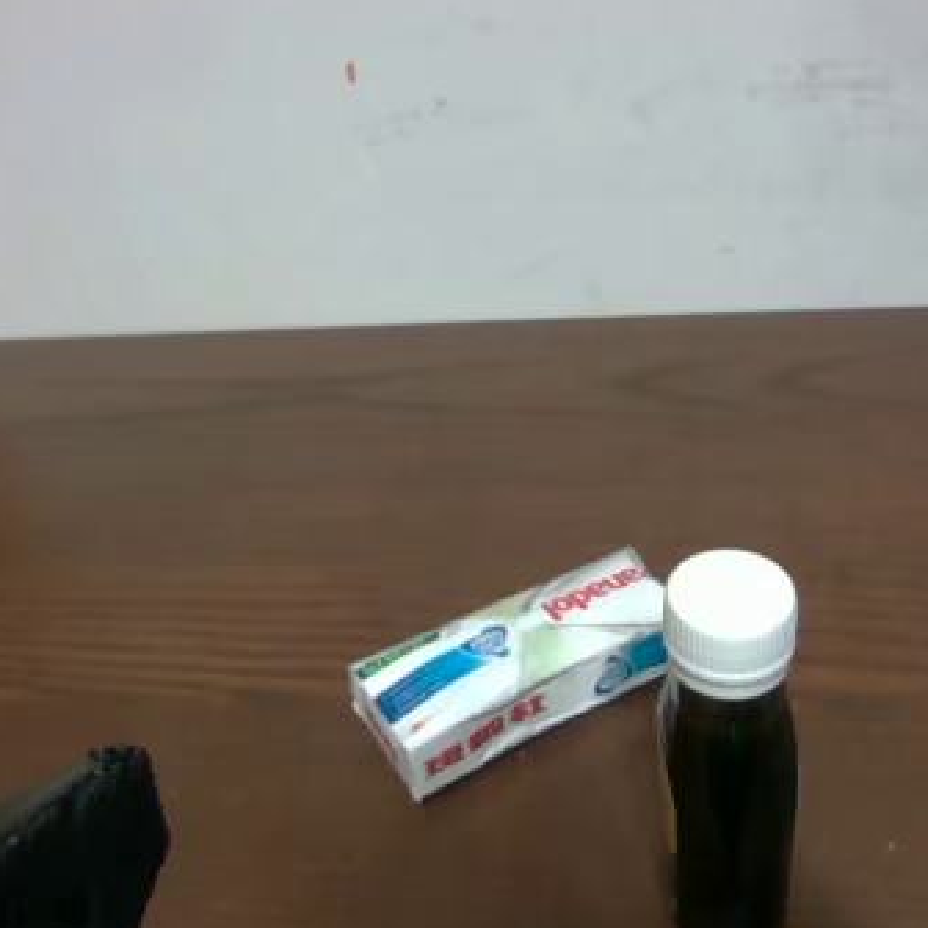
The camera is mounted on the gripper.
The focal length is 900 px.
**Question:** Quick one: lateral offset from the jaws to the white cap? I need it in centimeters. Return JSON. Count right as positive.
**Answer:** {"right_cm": 3.7}

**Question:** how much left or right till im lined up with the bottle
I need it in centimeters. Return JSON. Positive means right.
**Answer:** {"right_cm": 3.7}

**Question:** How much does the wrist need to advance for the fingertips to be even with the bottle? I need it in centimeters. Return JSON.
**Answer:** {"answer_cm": 8.2}

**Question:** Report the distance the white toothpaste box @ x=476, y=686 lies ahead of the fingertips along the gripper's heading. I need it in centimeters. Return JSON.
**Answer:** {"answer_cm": 15.7}

